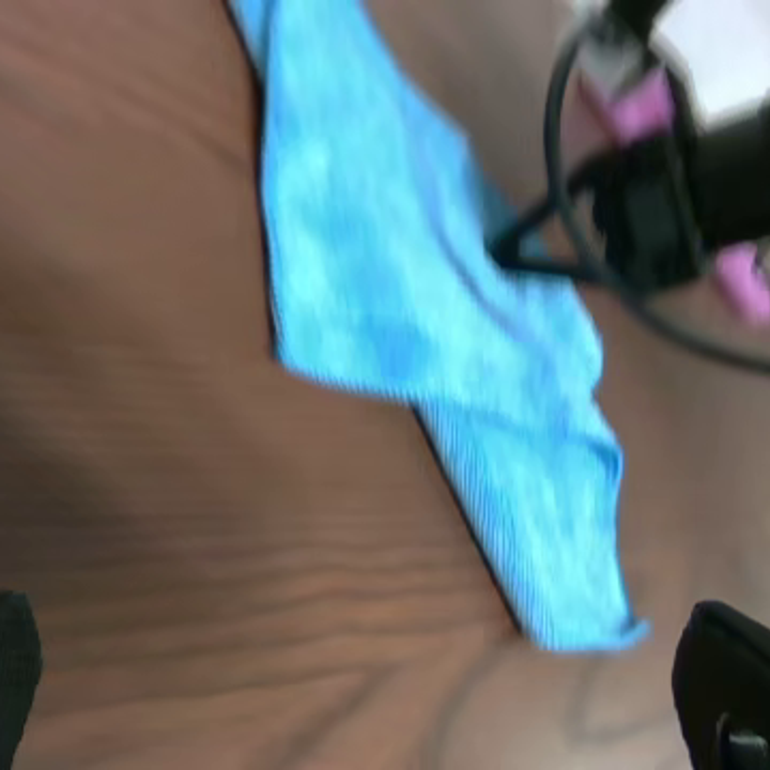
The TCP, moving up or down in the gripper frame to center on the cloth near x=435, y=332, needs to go 36 millimeters down.
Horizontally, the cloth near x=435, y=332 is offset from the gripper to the right.
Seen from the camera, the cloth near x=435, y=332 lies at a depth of 291 millimeters.
